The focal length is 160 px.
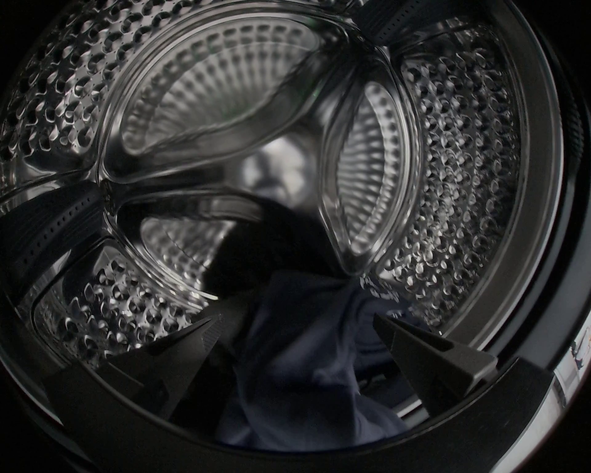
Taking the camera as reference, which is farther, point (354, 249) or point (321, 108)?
point (354, 249)

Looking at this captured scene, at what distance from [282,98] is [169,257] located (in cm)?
26.1

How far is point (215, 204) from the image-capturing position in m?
0.178

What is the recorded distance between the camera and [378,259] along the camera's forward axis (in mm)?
296

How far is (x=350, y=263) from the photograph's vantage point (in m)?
0.270

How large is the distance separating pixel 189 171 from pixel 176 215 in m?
0.062

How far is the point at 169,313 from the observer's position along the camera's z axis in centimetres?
18.8

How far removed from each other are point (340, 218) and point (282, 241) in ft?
0.286

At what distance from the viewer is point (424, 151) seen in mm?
208

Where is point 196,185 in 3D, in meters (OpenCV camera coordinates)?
(-0.113, -0.058, 0.161)

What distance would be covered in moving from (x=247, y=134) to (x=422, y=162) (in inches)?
11.23

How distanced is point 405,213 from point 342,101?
22.4cm

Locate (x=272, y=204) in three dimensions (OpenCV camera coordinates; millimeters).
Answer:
(-27, -38, 191)

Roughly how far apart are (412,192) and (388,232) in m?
0.089

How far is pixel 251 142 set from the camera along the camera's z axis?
147mm

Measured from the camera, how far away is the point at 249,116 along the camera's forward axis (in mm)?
136

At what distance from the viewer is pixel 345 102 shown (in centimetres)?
15.5

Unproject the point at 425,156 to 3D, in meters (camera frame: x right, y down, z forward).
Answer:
(0.227, -0.138, 0.210)

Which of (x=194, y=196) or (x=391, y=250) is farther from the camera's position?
(x=391, y=250)

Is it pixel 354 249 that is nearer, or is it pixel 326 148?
pixel 326 148

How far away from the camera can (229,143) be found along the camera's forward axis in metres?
0.145
